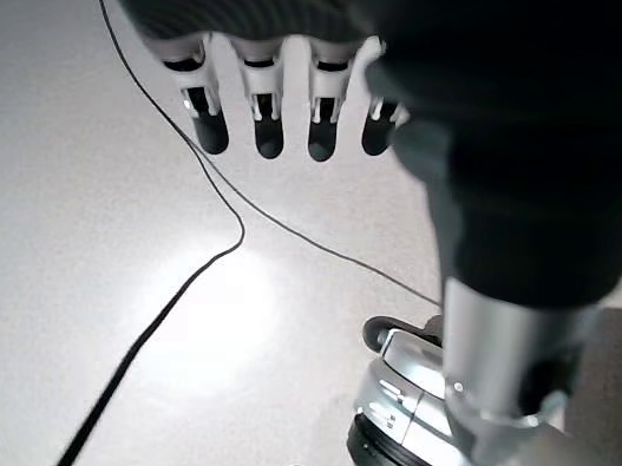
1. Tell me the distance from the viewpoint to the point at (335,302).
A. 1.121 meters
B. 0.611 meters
B
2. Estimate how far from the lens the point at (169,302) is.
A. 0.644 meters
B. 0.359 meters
A
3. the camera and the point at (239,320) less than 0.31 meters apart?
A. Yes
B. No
B
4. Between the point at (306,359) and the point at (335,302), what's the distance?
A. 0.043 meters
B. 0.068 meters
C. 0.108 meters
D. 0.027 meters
C
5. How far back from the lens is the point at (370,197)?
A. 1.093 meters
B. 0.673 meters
B
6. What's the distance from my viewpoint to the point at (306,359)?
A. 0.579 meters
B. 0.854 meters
A
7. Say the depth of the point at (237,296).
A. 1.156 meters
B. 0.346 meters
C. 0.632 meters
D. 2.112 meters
C
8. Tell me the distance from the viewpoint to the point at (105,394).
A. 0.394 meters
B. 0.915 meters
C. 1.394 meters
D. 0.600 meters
D
